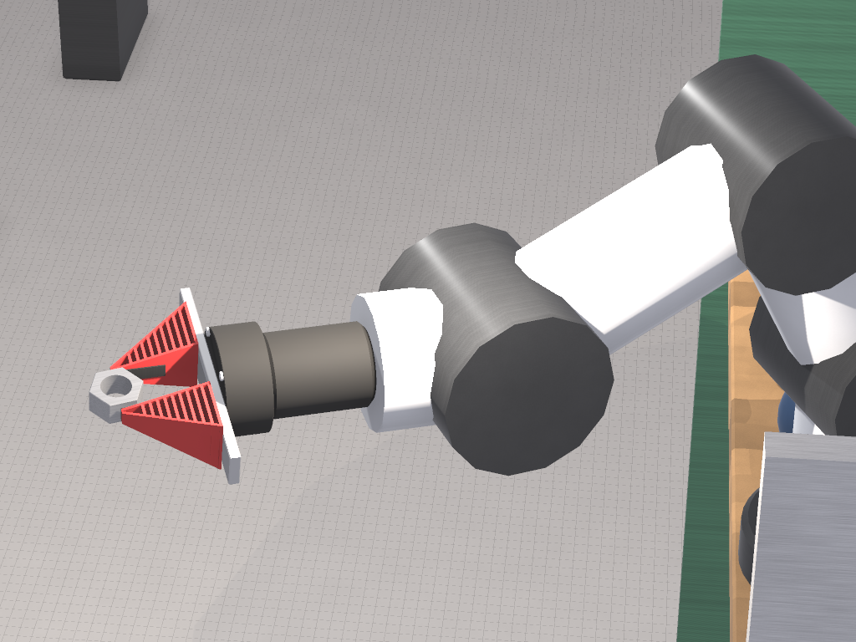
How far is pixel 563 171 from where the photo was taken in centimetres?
393.8

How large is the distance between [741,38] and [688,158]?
76.8 cm

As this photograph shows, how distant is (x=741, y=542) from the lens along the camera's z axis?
170.7cm

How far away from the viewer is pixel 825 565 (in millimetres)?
1251

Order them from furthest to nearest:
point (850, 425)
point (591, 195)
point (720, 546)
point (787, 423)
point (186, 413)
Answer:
1. point (591, 195)
2. point (720, 546)
3. point (787, 423)
4. point (850, 425)
5. point (186, 413)

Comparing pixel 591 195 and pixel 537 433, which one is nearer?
pixel 537 433

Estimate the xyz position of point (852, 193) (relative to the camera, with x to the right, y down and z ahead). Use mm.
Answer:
(231, -69, 1501)

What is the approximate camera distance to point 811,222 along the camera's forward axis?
1500 mm

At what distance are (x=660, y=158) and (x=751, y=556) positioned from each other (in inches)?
10.77

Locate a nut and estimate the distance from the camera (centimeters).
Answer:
(114, 384), 145.4 centimeters

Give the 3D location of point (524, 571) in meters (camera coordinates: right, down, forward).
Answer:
(0.110, 0.285, 3.135)

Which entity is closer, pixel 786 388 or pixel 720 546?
pixel 786 388

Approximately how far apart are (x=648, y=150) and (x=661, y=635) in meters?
1.127

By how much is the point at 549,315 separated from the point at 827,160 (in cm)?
17.9

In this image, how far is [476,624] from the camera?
3.052m

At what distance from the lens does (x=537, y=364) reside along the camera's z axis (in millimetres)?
1447

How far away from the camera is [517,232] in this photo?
3788mm

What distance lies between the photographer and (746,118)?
150.9cm
